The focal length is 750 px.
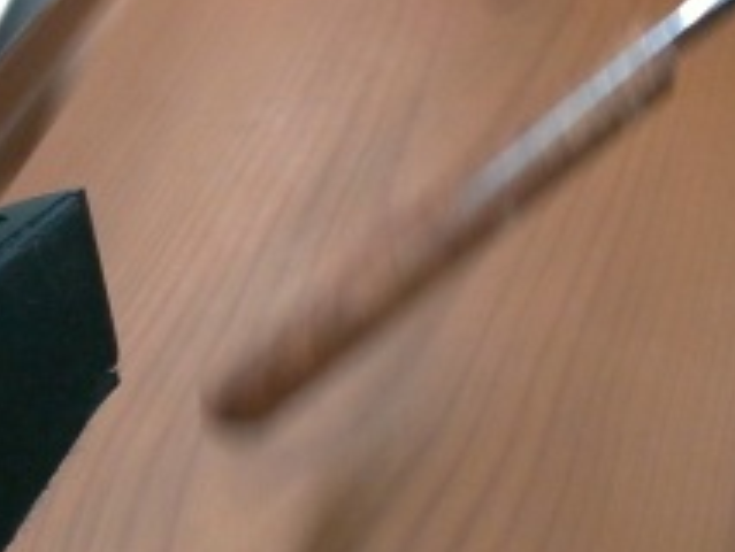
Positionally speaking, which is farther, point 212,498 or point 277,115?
point 277,115

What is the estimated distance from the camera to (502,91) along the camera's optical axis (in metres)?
0.236

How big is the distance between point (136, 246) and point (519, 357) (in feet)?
0.356

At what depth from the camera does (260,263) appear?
0.685 feet

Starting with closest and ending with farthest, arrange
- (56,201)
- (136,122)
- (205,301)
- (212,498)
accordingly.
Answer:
(56,201), (212,498), (205,301), (136,122)

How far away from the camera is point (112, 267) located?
0.682 ft

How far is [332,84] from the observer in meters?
0.235

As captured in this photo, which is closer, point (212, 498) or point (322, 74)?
point (212, 498)

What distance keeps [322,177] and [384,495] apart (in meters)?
0.092

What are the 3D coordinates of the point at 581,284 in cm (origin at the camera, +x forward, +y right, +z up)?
(20.8, 6.1, -0.2)

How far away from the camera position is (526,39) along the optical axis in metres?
0.245

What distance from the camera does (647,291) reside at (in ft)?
0.680

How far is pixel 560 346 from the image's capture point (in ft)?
0.655

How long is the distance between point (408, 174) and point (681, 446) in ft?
0.352

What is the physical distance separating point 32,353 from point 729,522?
6.71 inches

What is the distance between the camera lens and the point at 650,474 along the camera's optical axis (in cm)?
18.5

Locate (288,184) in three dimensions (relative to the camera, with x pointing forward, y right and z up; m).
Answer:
(0.220, -0.022, 0.026)
